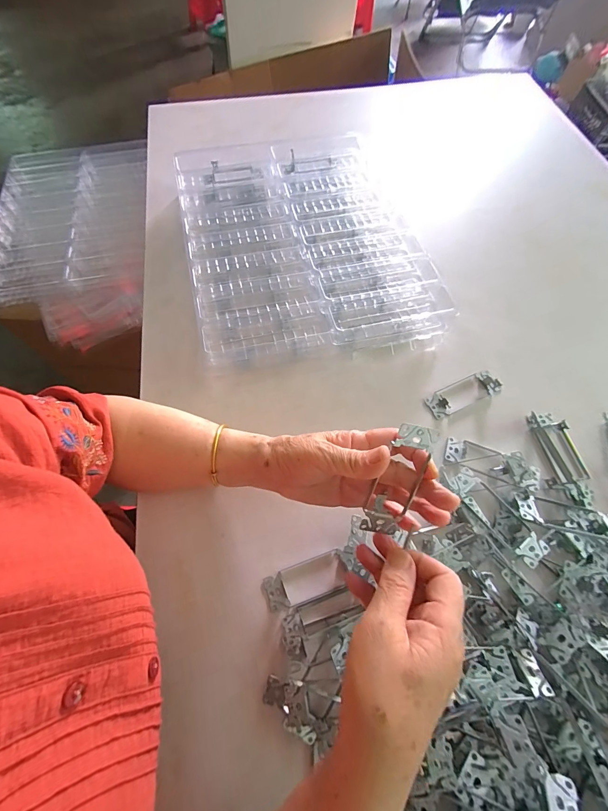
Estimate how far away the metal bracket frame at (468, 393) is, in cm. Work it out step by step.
Edge pixels: (428, 410), (497, 378)
Actual size ~ 10.1 cm
Apparent size = sqrt((497 - 428)**2 + (410 - 378)**2) = 76 px
Focal length ~ 330 px
Depth = focal length * actual size / apparent size = 330 * 10.1 / 76 = 43.9 cm
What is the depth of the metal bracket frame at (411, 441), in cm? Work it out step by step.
Edge pixels: (422, 426), (376, 532)
Actual size ~ 9.6 cm
Apparent size = sqrt((422 - 376)**2 + (532 - 426)**2) = 116 px
Depth = focal length * actual size / apparent size = 330 * 9.6 / 116 = 27.3 cm
